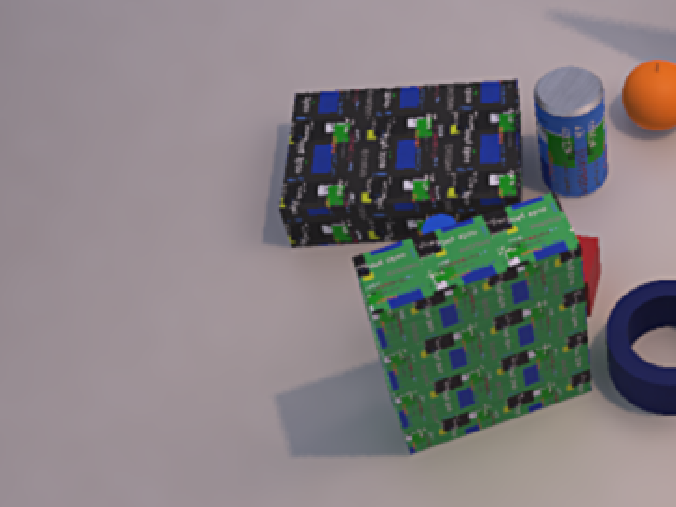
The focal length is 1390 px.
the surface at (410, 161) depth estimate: 1.34 m
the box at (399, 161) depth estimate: 1.34 m
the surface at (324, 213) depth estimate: 1.33 m
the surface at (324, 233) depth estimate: 1.35 m
